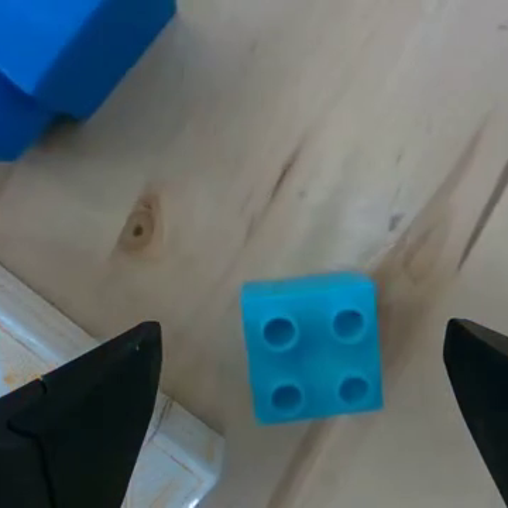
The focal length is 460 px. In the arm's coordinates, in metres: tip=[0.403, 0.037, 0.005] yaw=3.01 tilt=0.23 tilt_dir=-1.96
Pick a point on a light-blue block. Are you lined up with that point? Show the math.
Light-blue block: at (311, 347)
Going straight down, the gripper lands at: (307, 338)
Error right in the picture ≈ 0.001 m
Error up in the picture ≈ -0.002 m
Picture right, in the arm's axes = (cos(yaw), sin(yaw)) = (cos(3.01), sin(3.01)) = (-0.991, 0.131)
Picture up, in the arm's axes = (-sin(yaw), cos(yaw)) = (-0.131, -0.991)
Move = error right * picture right + error up * picture up = 0.001 * (-0.991, 0.131) + (-0.002) * (-0.131, -0.991) = (-0.001, 0.002) m
New position = tip + move = (0.403, 0.037) + (-0.001, 0.002) = (0.402, 0.039) m
Distance to move = sqrt((-0.001)^2 + 0.002^2) = 0.002 m
Lined up (within 0.02 m)? 0.002 < 0.02, so yes
